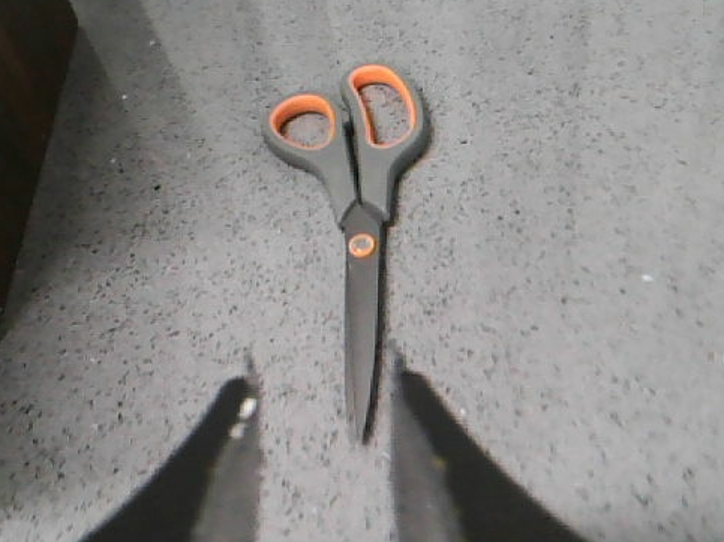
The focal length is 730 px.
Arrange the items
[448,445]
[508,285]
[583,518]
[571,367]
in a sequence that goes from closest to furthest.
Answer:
[448,445], [583,518], [571,367], [508,285]

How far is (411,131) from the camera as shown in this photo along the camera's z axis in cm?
32.9

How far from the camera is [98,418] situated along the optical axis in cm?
27.3

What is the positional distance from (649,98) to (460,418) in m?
0.179

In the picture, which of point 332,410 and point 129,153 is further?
point 129,153

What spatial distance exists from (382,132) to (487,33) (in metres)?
0.092

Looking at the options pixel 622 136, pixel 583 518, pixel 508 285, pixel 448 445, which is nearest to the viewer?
pixel 448 445

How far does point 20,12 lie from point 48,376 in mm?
189

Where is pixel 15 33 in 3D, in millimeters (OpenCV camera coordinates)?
(-169, -116, 346)

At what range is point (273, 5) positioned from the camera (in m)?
0.436

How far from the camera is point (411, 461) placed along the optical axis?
0.312ft

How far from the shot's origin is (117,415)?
27.3 centimetres

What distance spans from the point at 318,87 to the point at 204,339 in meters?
0.157

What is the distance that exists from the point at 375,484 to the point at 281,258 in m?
0.106

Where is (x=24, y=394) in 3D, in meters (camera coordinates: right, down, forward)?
(-0.131, 0.048, 0.284)

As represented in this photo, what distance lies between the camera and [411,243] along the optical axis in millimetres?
304

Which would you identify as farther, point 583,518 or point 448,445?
point 583,518

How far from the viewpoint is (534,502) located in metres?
0.081

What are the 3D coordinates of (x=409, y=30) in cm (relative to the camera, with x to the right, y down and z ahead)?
(2.6, -13.2, 39.8)

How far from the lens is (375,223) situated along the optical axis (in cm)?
30.2

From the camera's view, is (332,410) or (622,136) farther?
(622,136)

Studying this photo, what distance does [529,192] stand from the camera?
31.1cm

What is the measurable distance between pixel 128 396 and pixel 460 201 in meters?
0.156
